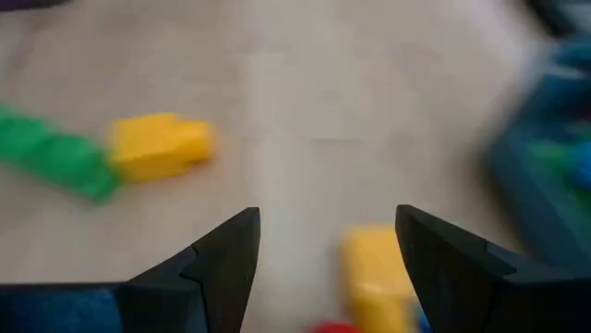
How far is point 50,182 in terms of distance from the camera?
19.7 cm

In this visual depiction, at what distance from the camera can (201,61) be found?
25.9 cm

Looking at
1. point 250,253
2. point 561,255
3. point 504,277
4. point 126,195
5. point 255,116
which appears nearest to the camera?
point 504,277

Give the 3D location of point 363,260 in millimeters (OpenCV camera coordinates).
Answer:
(34, 47, 153)

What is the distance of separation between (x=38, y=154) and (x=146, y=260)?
0.088m

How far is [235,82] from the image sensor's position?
250 mm

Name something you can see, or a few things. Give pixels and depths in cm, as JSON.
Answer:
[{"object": "yellow block", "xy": [375, 272], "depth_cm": 15.0}]

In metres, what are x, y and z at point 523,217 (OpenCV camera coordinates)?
(0.135, 0.029, 0.177)

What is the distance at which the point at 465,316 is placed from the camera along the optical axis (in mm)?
66

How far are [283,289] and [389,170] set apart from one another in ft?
0.364

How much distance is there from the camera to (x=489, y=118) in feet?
0.813

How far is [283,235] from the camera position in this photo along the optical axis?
0.190m

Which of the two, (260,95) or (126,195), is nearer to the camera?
(126,195)

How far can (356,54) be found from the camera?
0.276m

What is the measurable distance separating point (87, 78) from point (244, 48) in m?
0.132

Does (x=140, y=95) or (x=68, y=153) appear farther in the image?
(x=140, y=95)

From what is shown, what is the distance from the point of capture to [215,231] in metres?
0.084

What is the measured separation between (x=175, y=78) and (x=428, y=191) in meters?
0.218
